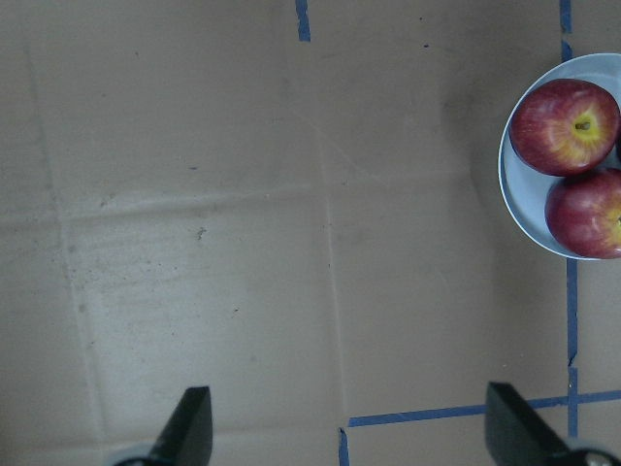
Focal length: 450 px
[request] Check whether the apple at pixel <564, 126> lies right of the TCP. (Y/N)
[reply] Y.
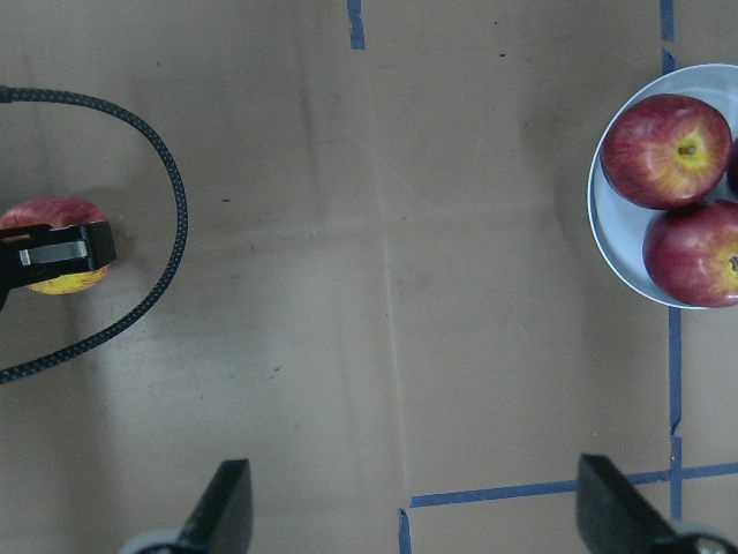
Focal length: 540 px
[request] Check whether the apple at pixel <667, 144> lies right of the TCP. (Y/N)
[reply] Y.
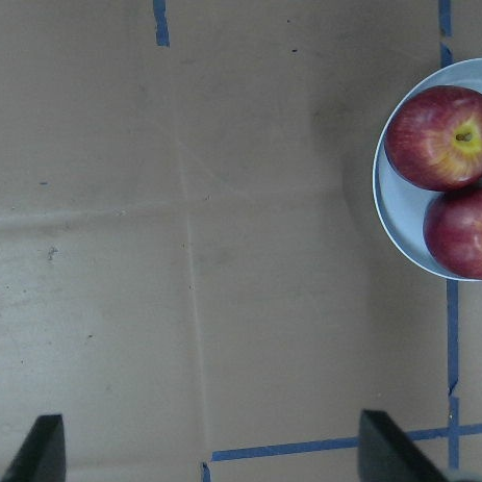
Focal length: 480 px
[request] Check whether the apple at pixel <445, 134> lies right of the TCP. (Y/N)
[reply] Y.
